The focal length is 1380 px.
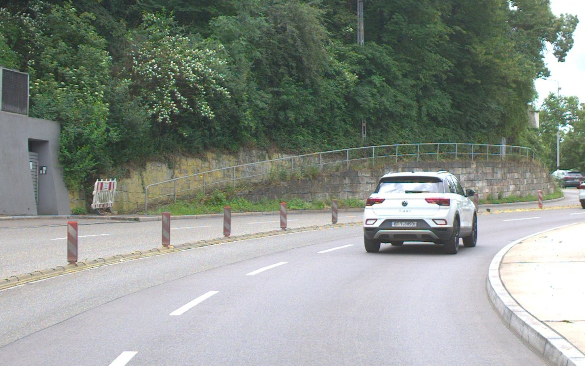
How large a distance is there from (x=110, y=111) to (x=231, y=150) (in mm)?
9235

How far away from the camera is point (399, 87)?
5967 centimetres

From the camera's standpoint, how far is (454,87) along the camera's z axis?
66.1 metres

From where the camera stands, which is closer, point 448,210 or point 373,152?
point 448,210

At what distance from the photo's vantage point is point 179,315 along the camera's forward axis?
14852 millimetres

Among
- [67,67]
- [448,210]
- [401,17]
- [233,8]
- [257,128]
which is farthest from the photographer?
[401,17]

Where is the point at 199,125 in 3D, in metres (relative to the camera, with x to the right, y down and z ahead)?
(-3.24, -1.96, 48.14)

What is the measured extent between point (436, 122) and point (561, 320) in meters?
50.9

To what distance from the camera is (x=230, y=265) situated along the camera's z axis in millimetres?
22926

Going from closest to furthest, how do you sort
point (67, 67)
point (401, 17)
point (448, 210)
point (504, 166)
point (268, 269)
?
point (268, 269), point (448, 210), point (67, 67), point (401, 17), point (504, 166)

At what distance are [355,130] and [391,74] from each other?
2.97m

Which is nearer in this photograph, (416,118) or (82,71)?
(82,71)

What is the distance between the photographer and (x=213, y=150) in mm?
49586

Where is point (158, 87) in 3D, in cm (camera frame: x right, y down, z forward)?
(-443, -314, 4570)

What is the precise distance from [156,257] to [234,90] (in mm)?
24096

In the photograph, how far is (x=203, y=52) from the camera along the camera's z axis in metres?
47.4

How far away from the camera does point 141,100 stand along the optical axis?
146 feet

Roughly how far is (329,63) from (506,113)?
603 inches

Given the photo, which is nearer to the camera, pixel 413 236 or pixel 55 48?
pixel 413 236

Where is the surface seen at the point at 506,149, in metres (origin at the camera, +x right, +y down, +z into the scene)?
(11.30, -1.76, 72.82)

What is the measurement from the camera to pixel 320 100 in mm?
55125

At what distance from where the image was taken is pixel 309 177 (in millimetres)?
52108

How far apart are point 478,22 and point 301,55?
51.5 ft
